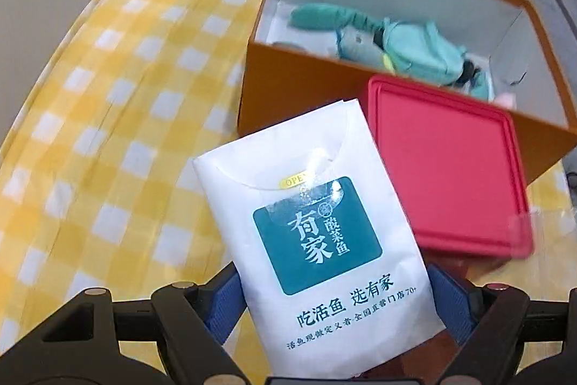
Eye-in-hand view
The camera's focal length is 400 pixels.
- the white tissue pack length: 8.9 centimeters
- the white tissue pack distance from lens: 13.2 centimeters
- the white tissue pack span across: 5.8 centimeters
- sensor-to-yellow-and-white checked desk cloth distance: 28.2 centimeters
